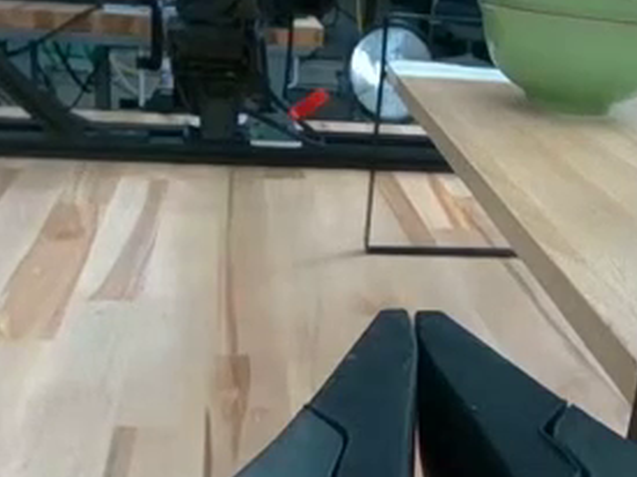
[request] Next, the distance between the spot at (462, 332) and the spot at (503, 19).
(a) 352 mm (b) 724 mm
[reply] (a)
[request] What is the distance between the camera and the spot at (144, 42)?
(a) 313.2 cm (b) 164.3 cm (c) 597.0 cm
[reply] (b)
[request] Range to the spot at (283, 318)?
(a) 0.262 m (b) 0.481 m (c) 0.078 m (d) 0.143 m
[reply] (b)
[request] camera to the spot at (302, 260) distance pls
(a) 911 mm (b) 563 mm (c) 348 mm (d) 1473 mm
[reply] (b)
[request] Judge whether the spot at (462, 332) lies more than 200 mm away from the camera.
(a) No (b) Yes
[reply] (a)
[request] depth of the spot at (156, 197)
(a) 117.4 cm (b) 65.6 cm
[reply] (b)
